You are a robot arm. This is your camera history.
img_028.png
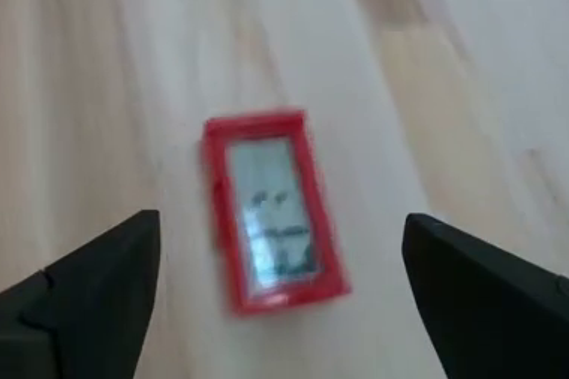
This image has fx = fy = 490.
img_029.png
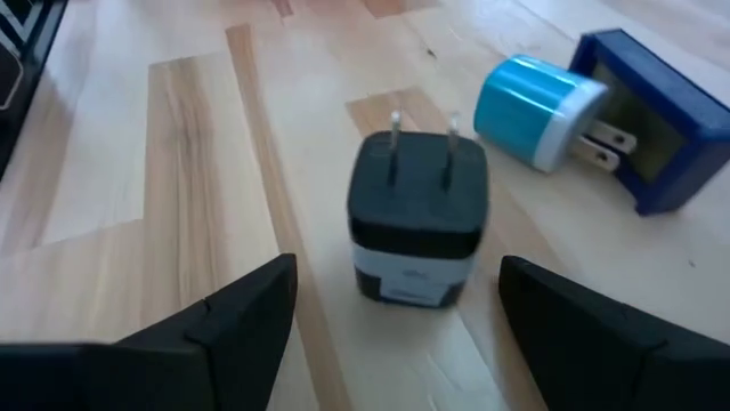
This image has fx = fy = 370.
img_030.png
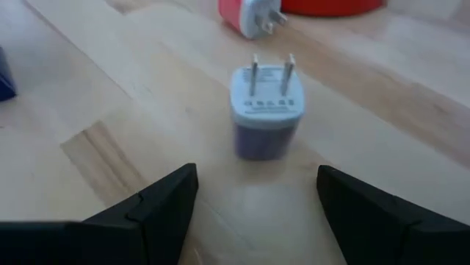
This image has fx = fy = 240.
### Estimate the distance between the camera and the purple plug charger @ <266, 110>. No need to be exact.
approx. 0.09 m

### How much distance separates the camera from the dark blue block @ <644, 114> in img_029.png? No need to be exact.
approx. 0.11 m

